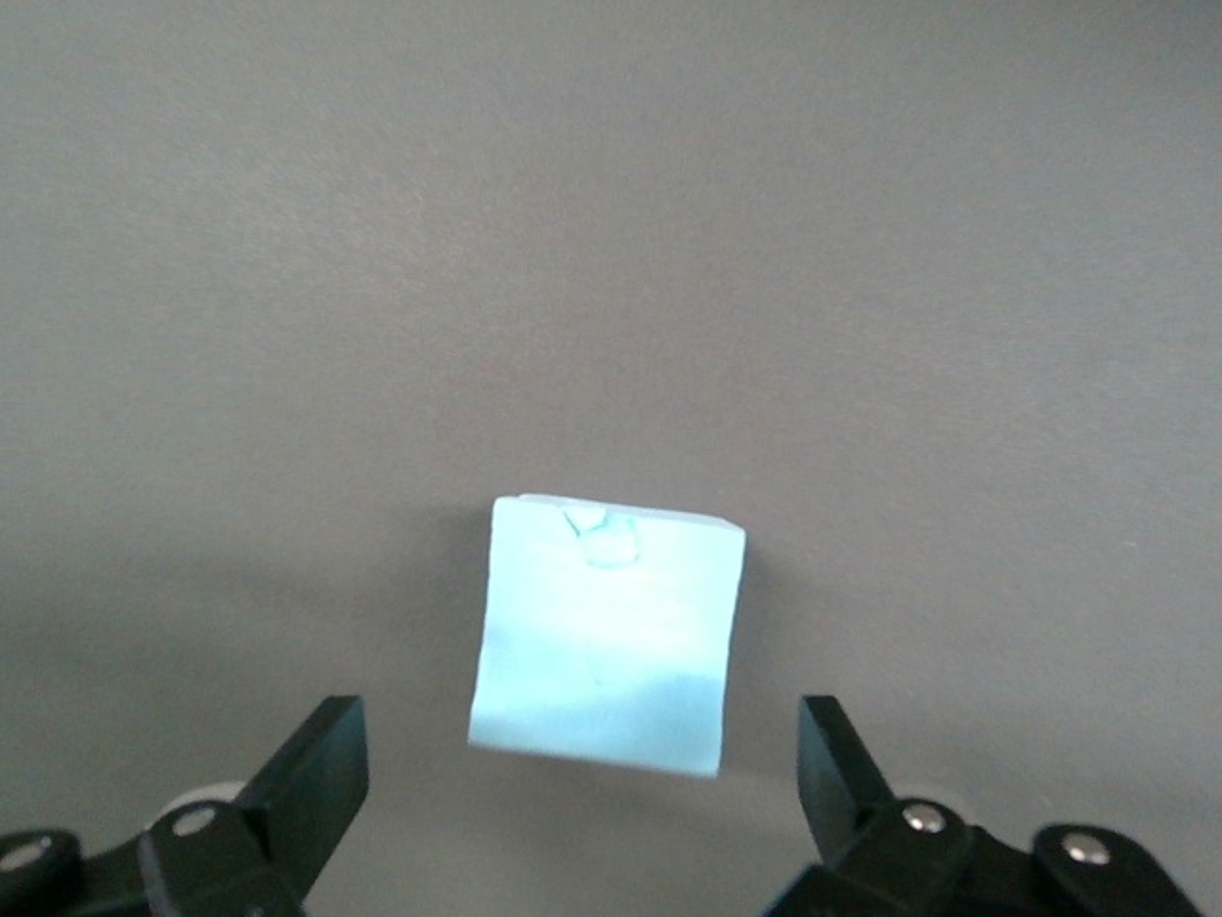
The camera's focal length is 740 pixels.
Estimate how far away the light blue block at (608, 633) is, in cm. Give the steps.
Physical span ≈ 6.1 cm
Opposite edges: (486, 619), (727, 647)
Span in the image = √((727 − 486)² + (647 − 619)²) = 243 px
Depth = focal length × physical span ÷ span in the image = 740 × 6.1 ÷ 243 = 18.6 cm
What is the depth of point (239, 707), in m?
0.229
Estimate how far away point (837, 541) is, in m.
0.231
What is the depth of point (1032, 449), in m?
0.231
